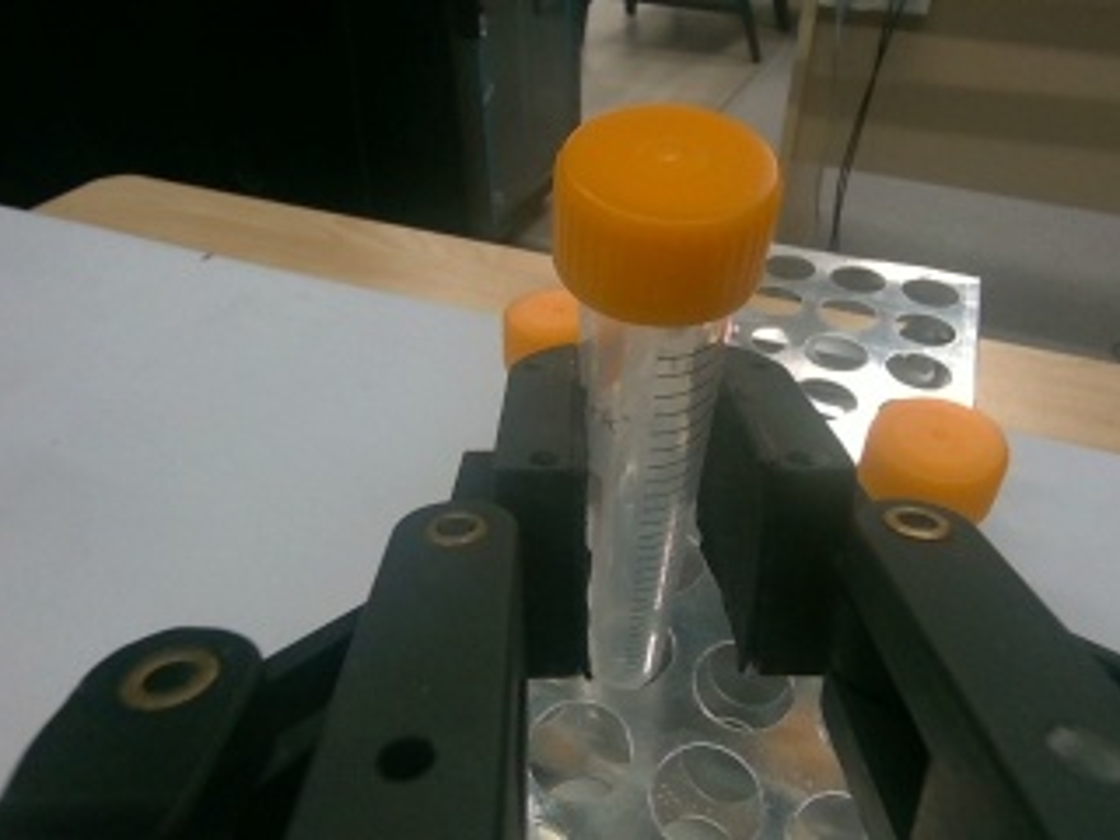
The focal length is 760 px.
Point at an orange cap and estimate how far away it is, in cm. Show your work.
Pixel: (666, 169)
Opposite edges: (554, 215), (775, 215)
Size in pixels = 775 - 554 = 221 px
Actual size ≈ 1.8 cm
Distance = focal length · actual size / size in pixels = 760 · 1.8 / 221 = 6.2 cm
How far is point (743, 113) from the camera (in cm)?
267.8
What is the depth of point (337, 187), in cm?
146.9
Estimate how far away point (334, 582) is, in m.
0.26
